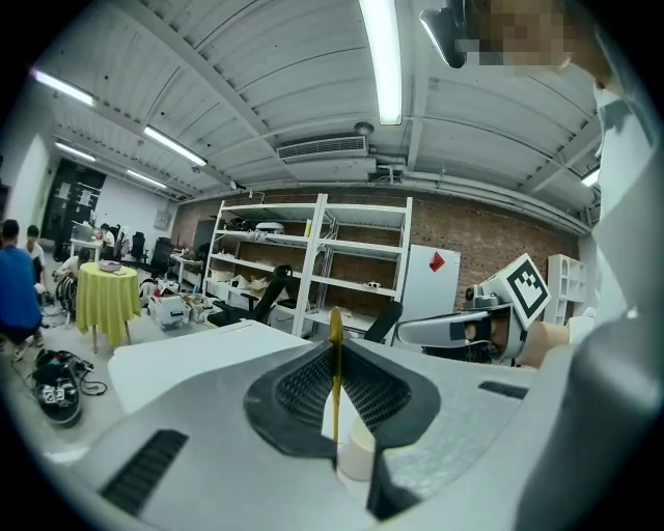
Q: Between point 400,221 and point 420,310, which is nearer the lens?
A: point 420,310
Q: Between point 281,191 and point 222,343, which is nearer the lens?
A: point 222,343
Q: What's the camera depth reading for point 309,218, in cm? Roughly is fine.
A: 238 cm
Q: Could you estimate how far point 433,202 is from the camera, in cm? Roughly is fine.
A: 205 cm
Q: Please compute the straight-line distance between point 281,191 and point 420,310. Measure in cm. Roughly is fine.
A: 307 cm
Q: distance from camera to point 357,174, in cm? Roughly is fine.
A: 214 cm
